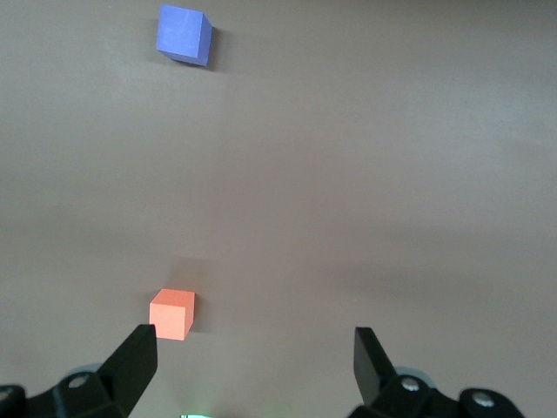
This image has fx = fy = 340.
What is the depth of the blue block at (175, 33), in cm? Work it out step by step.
Physical size ≈ 7.4 cm
Edges: (158, 30), (209, 40)
Size in the image = √((209 - 158)² + (40 - 30)²) = 52 px
Depth = focal length · physical size / size in the image = 340 · 7.4 / 52 = 48.4 cm
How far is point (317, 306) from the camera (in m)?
0.620
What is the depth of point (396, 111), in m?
0.546
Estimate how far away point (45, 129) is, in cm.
55.6
